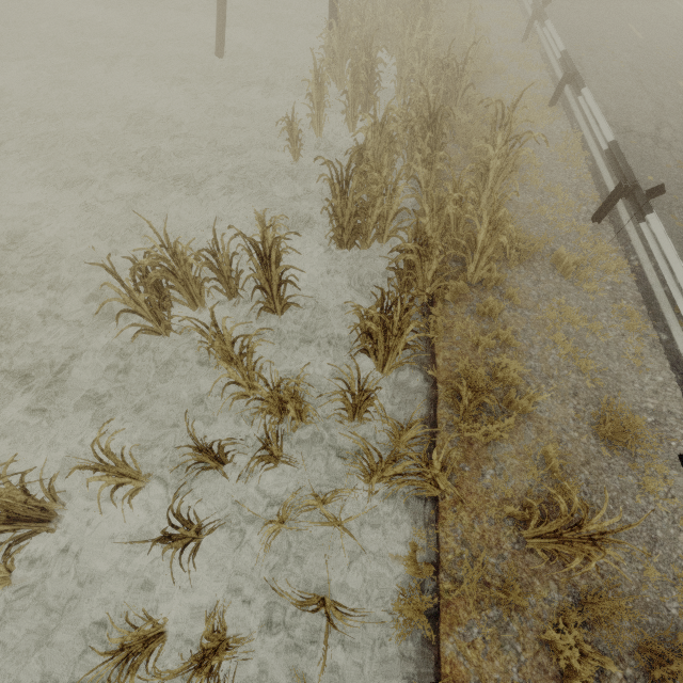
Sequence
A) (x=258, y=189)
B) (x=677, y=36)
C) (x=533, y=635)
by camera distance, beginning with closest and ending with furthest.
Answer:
(x=533, y=635), (x=258, y=189), (x=677, y=36)

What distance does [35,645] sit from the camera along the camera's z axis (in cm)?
374

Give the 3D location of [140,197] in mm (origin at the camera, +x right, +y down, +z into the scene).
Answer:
(-4475, -3193, 7598)

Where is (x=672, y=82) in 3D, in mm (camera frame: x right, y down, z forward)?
(10226, -7987, 10539)

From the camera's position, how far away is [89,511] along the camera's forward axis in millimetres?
4410

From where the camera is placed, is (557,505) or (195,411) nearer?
(557,505)

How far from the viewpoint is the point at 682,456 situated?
460 centimetres

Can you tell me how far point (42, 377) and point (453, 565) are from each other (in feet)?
21.2

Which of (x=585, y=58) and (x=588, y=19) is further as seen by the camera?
(x=588, y=19)

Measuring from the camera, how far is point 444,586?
3.65m

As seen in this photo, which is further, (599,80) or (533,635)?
(599,80)

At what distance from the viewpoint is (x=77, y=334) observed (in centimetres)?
575

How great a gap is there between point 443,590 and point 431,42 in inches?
514

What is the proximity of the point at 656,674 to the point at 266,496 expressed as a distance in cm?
429

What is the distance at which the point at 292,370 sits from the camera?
217 inches

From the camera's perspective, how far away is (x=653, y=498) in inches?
171

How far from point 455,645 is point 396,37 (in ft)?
50.0

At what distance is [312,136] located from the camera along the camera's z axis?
9117 mm

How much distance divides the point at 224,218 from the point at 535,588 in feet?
26.2

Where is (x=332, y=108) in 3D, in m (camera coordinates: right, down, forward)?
(-0.26, -6.79, 9.94)

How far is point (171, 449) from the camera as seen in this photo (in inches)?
190

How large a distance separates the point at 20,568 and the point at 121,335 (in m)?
3.28

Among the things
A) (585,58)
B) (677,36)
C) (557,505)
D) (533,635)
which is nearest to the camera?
(533,635)
